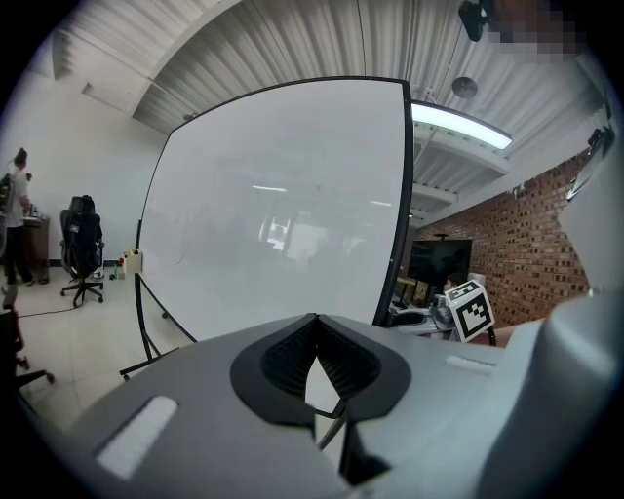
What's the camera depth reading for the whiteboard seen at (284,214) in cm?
It's about 29.3 cm away.
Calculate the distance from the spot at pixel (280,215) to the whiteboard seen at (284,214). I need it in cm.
It's about 0.9 cm.
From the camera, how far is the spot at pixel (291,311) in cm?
I'd say 29.7 cm.
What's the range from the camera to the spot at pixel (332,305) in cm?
Looks like 27.1 cm.
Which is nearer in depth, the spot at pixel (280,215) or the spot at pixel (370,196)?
The spot at pixel (370,196) is closest.
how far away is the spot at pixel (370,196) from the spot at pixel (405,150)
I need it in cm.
Around 12.0 cm, point to point.
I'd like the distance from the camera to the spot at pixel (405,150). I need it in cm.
Close to 22.6 cm.
